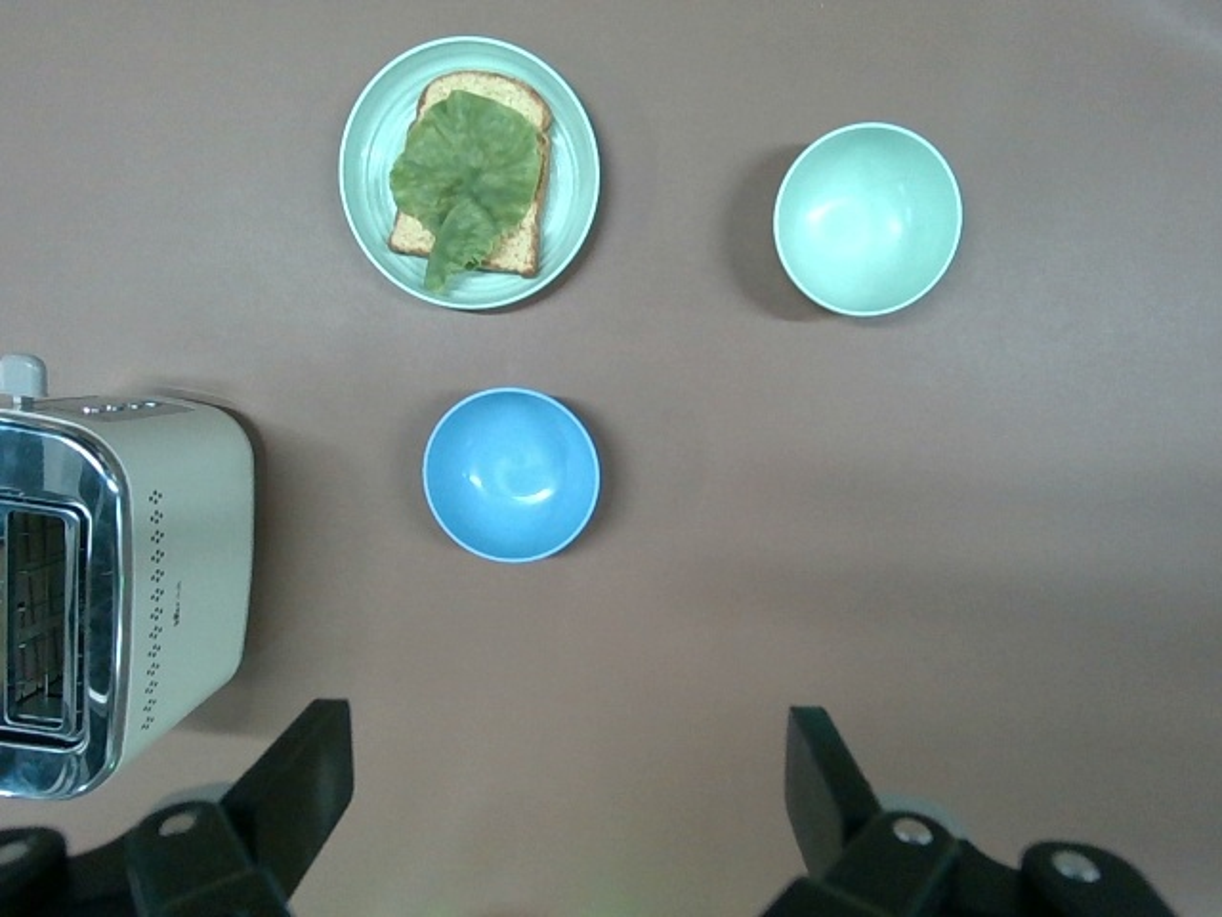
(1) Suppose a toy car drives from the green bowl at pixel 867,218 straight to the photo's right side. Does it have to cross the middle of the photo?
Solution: No
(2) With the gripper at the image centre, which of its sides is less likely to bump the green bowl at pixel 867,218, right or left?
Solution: Left
